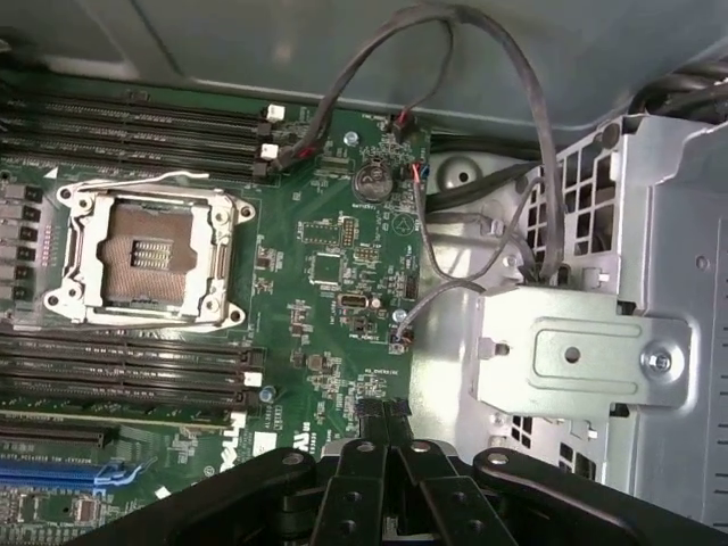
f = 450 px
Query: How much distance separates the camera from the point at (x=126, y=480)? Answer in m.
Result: roughly 0.217 m
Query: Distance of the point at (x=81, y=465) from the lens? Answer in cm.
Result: roughly 22.8 cm
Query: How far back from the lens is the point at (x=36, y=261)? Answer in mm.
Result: roughly 231 mm
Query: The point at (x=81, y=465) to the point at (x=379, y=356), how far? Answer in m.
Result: roughly 0.164 m
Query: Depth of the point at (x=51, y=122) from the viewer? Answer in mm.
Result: roughly 232 mm
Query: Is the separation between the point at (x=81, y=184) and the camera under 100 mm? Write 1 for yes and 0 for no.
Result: 0
